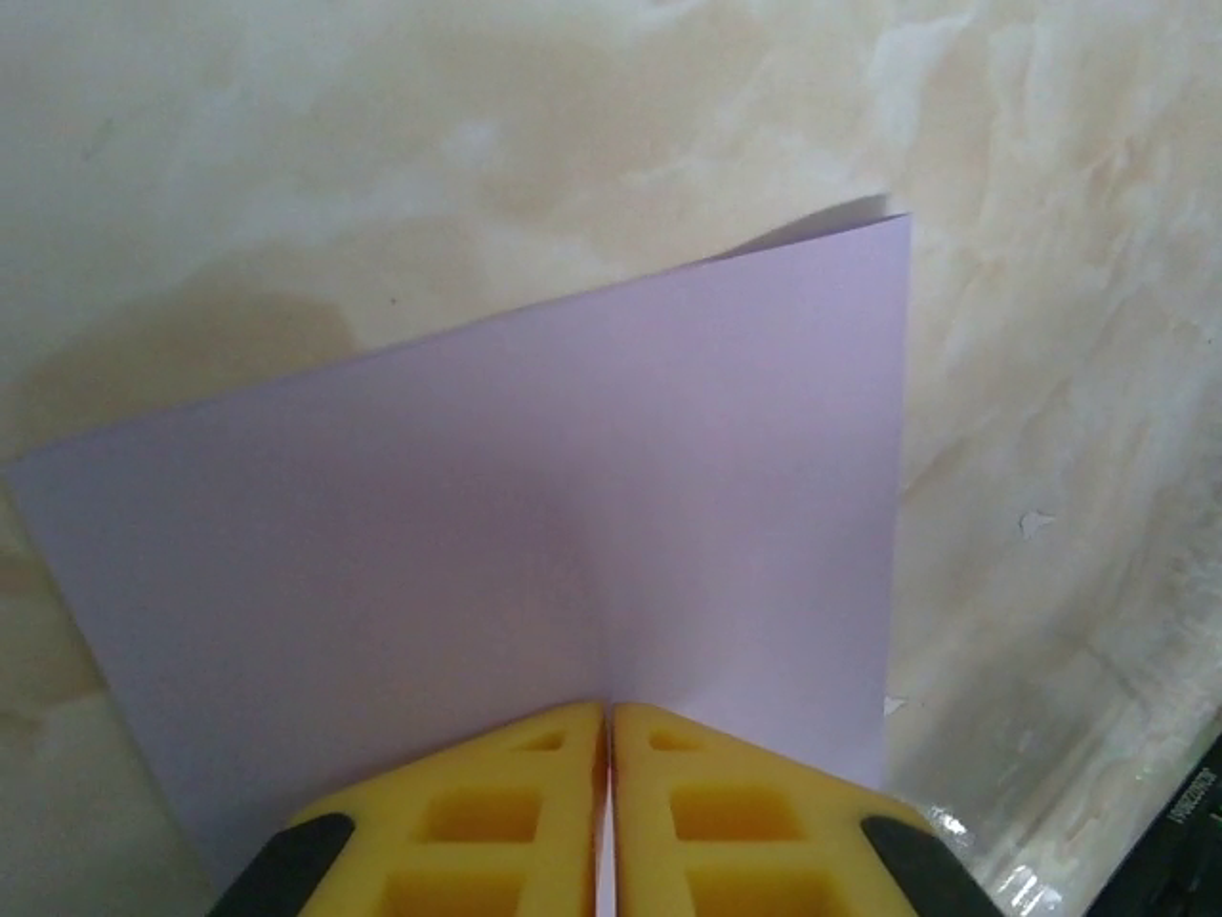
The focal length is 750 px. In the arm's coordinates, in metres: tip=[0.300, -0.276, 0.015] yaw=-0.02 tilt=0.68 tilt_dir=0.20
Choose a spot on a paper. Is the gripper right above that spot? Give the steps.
Paper: at (621, 491)
Going straight down, the gripper lands at: (600, 735)
Offset right in the image ≈ 0.002 m
Offset up in the image ≈ 0.032 m
Image right, in the arm's axes = (cos(yaw), sin(yaw)) = (cos(-0.02), sin(-0.02)) = (1.000, -0.020)
Image up, in the arm's axes = (-sin(yaw), cos(yaw)) = (0.020, 1.000)
Move = offset right · image right + offset up · image up = 0.002 · (1.000, -0.020) + 0.032 · (0.020, 1.000) = (0.003, 0.032) m
Target = tip + move = (0.300, -0.276) + (0.003, 0.032) = (0.303, -0.244) m
Length of the move = √(0.003² + 0.032²) = 0.032 m
Lined up (within 0.02 m)? 0.032 ≥ 0.02, so no
